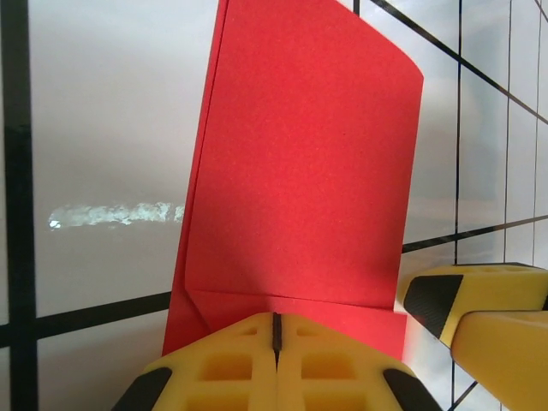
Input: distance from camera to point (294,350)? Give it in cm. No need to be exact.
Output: 7 cm
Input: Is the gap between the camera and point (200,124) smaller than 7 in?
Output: yes
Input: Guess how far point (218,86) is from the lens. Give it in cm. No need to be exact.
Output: 8 cm
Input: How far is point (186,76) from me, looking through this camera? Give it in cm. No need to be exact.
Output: 8 cm
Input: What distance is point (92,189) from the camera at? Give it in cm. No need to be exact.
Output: 7 cm
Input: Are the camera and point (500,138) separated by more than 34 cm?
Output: no
